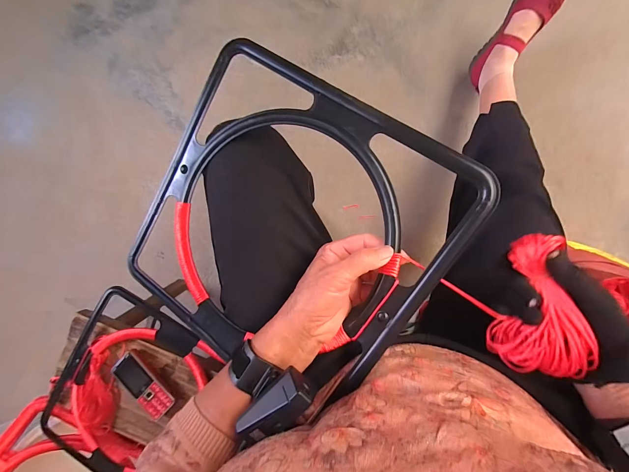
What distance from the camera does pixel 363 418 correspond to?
22.3cm

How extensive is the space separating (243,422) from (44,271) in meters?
1.784

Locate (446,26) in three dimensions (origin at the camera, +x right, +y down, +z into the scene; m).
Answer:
(0.357, -0.565, 0.782)

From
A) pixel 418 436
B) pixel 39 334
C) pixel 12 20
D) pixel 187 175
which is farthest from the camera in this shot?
pixel 39 334

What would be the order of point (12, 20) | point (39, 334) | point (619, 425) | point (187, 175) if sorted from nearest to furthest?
1. point (619, 425)
2. point (187, 175)
3. point (12, 20)
4. point (39, 334)

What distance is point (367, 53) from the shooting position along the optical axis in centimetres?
81.2

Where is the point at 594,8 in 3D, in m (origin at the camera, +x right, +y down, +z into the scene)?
(0.692, -0.562, 0.717)

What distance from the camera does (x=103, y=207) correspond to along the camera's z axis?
1014 millimetres

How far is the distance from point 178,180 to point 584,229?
92.8cm

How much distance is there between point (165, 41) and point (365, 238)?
3.252 ft

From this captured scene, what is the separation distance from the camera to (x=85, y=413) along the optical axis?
1.813 ft

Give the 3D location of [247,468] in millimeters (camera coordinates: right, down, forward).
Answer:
(-47, 165, 205)

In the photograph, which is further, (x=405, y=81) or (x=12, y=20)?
(x=12, y=20)

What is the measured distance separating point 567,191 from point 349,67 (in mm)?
662

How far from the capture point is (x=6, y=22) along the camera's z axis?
44.70 inches

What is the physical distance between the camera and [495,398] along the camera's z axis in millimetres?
249

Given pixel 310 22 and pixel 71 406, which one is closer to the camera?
pixel 71 406

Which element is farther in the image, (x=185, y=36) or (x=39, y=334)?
(x=39, y=334)

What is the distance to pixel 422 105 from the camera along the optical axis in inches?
31.78

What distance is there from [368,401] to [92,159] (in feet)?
3.670

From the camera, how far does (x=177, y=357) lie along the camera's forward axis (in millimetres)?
546

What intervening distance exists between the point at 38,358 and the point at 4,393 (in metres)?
0.177

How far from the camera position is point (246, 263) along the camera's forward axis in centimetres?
35.7
